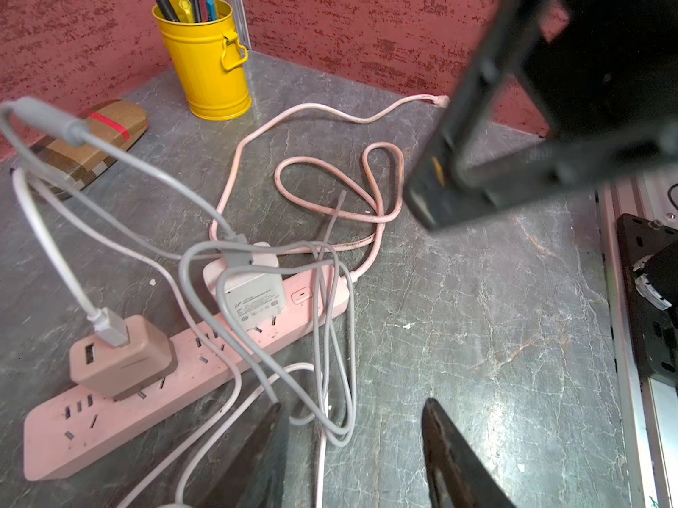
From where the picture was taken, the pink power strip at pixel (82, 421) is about 0.20 metres away.
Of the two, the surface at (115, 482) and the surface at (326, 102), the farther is the surface at (326, 102).
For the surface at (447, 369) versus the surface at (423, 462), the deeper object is the surface at (447, 369).
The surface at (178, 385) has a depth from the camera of 0.21 metres.
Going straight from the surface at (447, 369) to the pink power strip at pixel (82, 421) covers 0.27 metres.
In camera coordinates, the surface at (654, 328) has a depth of 0.26 metres.
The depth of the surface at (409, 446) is 0.21 metres.
